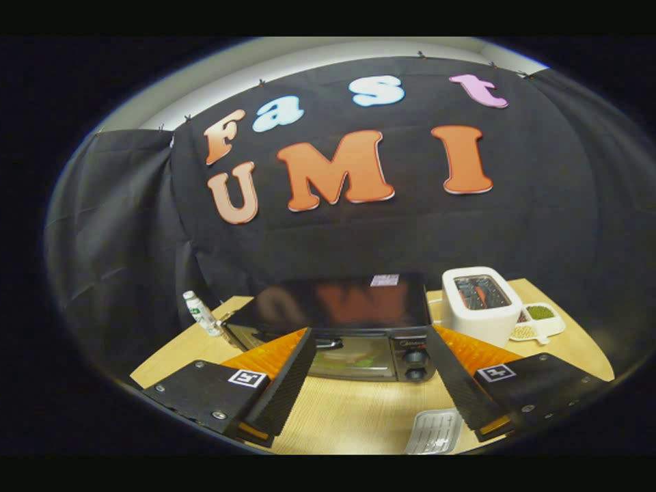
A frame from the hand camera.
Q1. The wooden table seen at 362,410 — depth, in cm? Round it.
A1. 27 centimetres

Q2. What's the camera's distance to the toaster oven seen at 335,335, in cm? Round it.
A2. 27 centimetres

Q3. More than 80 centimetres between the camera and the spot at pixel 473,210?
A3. no

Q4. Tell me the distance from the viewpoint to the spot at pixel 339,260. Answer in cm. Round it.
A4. 79 centimetres

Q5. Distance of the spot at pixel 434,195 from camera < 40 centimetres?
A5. no

